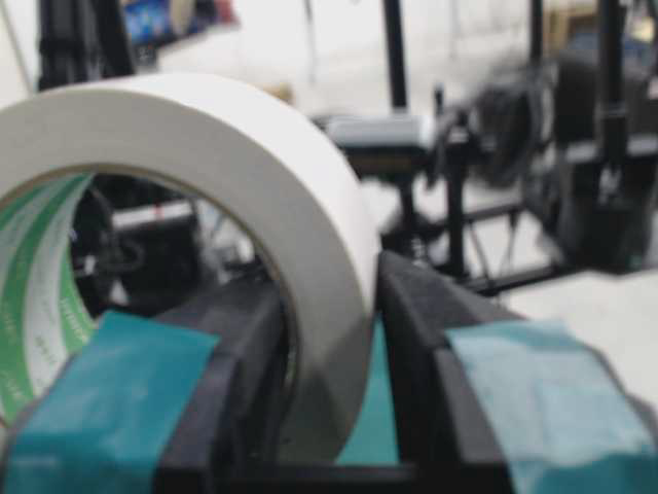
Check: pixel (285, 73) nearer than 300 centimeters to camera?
No

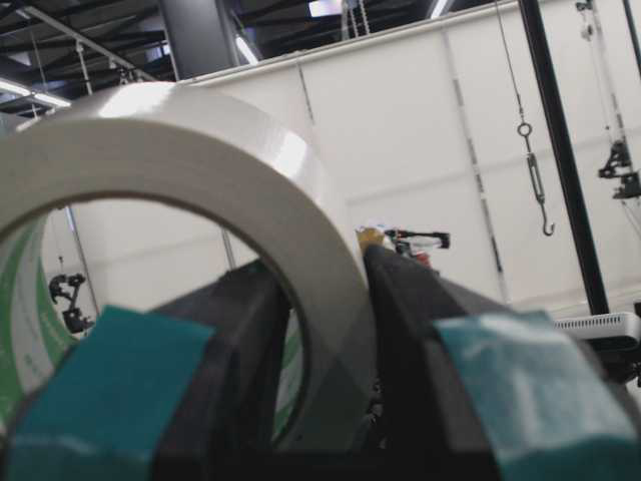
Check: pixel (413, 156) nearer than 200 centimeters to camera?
Yes

